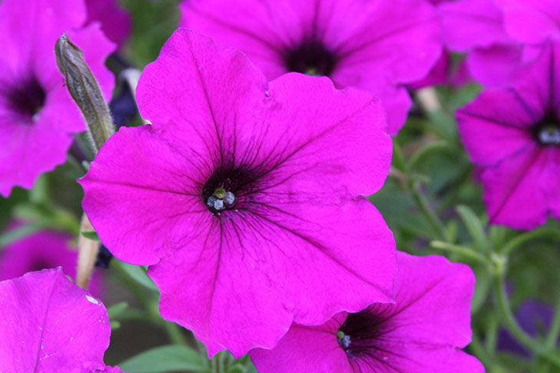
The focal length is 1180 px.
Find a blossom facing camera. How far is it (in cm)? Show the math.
Location: (247, 196)
Endpoints: (138, 102), (390, 300)
Size in the image = √((390 − 138)² + (300 − 102)²) = 320 px
Actual size ≈ 6.2 cm
Depth = focal length × actual size / size in the image = 1180 × 6.2 / 320 = 22.9 cm
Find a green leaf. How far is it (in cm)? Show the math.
Location: (164, 361)
Endpoints: (119, 364), (202, 359)
Size in the image = √((202 − 119)² + (364 − 359)²) = 83 px
Actual size ≈ 1.9 cm
Depth = focal length × actual size / size in the image = 1180 × 1.9 / 83 = 27.0 cm
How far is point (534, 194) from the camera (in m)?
0.279
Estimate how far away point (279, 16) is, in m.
0.292
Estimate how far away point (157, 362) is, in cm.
27.1
